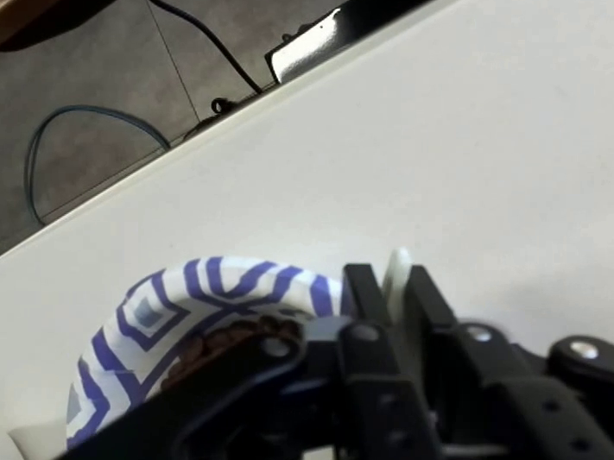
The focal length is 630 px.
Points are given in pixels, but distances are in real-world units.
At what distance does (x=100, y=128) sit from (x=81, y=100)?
0.075m

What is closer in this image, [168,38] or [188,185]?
[188,185]

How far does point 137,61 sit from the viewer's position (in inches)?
50.12

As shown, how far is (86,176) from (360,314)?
1332 mm

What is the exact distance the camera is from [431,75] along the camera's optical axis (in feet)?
0.654

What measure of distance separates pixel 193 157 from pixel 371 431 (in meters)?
0.161

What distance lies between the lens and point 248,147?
0.736 ft

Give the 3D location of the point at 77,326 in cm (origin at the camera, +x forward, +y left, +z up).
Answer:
(26.5, 9.8, -4.1)

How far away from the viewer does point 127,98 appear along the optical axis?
1.297 metres

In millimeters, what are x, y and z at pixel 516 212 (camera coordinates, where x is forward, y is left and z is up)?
(196, -63, 5)

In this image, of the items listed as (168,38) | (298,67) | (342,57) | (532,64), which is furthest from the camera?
(168,38)

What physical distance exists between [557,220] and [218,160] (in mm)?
114

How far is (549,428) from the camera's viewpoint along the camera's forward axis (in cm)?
9.4

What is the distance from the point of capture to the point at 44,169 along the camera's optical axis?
141.3 centimetres

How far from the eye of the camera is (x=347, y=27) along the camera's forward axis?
1.003 meters

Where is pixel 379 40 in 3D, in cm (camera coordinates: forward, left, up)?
(20.7, -2.3, 6.1)

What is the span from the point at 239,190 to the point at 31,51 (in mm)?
1341

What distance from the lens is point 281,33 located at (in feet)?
3.740

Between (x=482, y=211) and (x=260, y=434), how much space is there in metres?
0.111

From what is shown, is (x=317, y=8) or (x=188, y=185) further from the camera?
(x=317, y=8)

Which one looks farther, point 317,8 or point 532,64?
point 317,8

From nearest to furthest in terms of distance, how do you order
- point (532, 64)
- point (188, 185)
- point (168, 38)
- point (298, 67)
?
point (532, 64) → point (188, 185) → point (298, 67) → point (168, 38)

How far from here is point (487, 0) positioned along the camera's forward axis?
19.1cm
